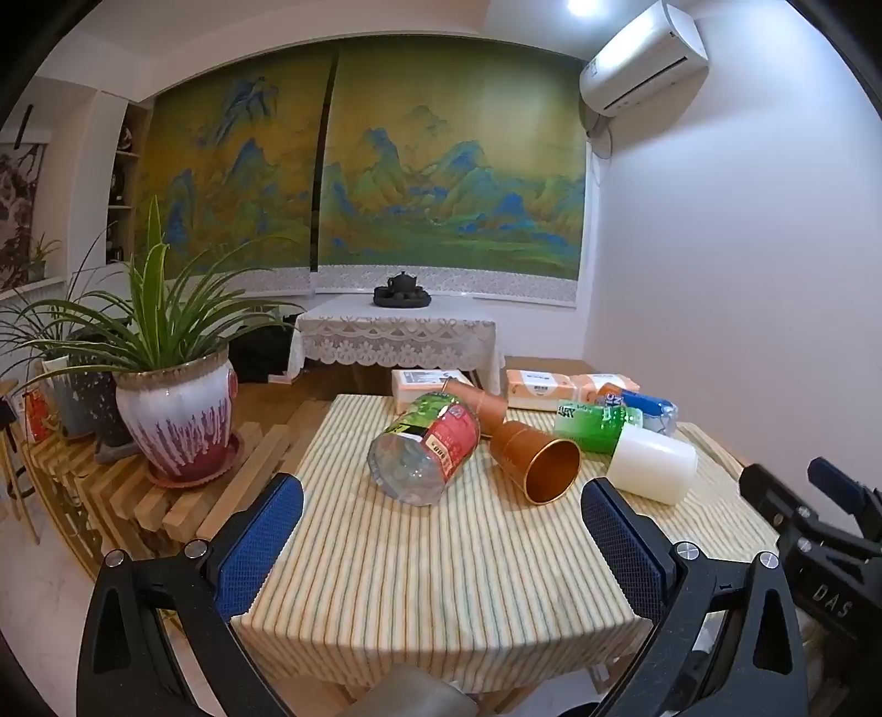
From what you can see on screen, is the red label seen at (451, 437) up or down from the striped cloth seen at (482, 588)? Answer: up
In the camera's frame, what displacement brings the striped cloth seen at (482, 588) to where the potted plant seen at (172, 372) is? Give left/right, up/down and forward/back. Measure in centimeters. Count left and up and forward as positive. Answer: [29.5, 16.6, 3.4]
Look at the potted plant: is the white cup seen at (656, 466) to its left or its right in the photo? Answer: right
